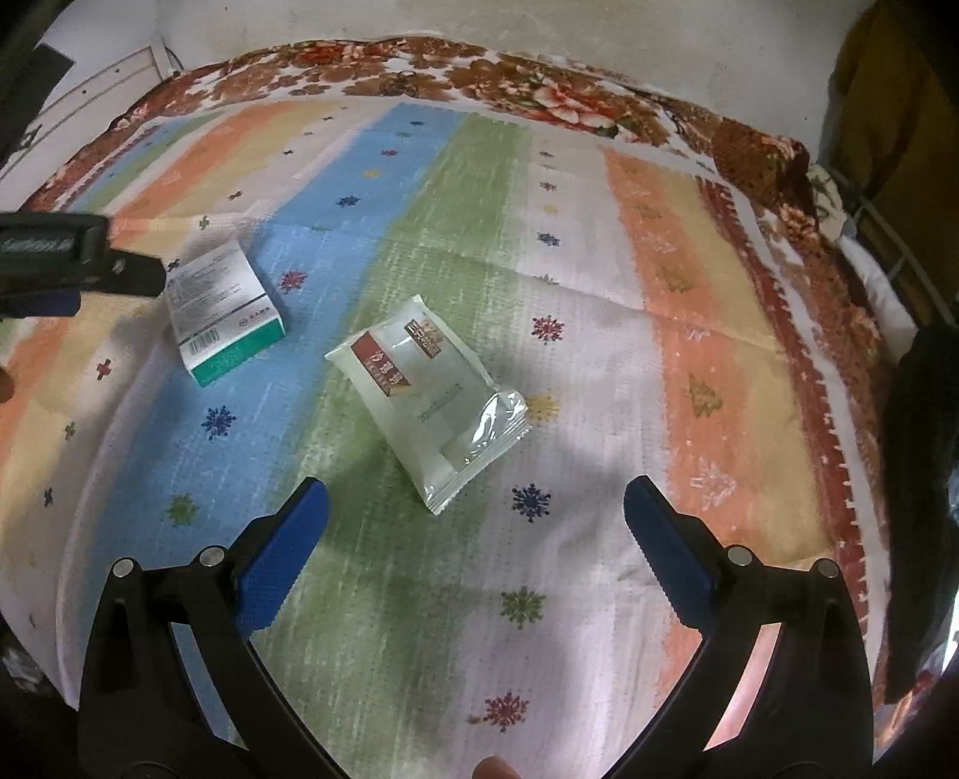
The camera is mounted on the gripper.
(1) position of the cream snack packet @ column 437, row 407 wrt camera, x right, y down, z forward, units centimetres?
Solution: (-1.9, 1.4, 18.6)
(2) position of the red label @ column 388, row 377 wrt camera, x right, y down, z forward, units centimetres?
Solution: (-4.6, -0.1, 19.1)
